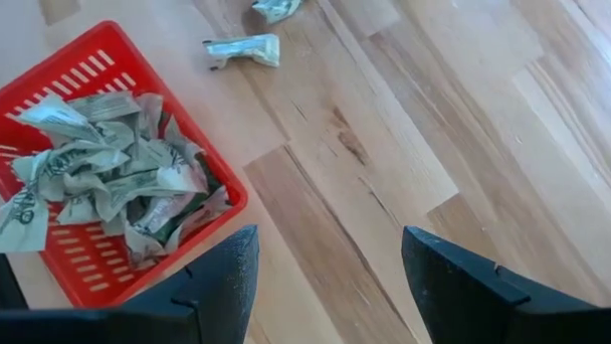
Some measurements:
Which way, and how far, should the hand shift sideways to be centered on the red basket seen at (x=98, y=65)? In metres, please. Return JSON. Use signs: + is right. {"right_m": -0.152}
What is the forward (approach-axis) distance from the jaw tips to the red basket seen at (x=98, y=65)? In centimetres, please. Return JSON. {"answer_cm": 14.0}
